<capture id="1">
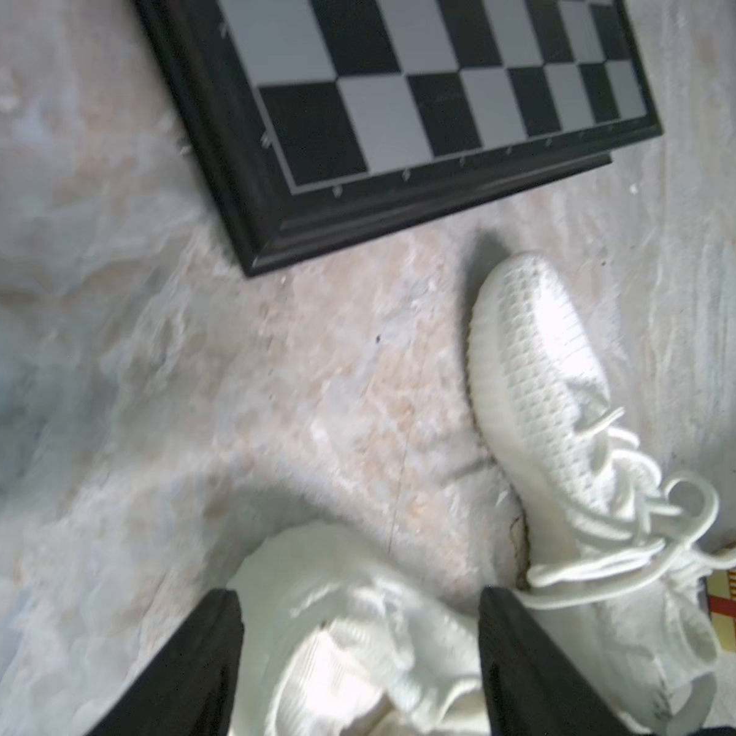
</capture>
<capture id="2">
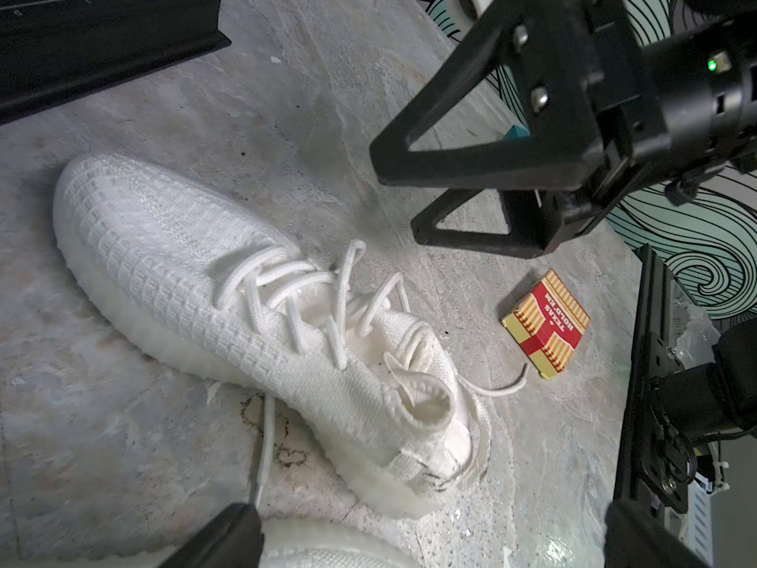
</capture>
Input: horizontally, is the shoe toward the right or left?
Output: left
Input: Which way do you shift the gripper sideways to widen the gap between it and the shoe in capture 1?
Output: left
